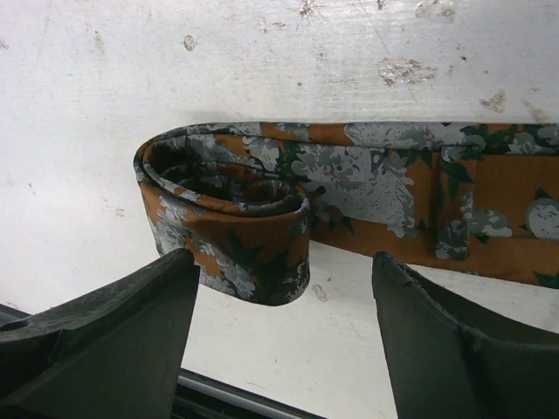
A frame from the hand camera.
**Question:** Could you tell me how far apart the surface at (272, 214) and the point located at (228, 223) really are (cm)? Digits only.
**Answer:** 1.7

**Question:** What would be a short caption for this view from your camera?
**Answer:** Partly rolled floral fabric strip

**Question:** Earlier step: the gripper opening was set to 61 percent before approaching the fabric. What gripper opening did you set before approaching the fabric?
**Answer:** I set the gripper opening to 61 percent.

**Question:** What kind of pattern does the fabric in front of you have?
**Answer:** It has a pattern of grey flowers and dark green leaves on an orange-brown background.

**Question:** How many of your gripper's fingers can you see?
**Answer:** I can see two of my gripper's fingers.

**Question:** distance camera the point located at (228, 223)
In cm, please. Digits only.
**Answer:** 14.1

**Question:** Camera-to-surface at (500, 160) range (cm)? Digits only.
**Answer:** 13.6

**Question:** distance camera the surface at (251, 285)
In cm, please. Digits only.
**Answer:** 15.6

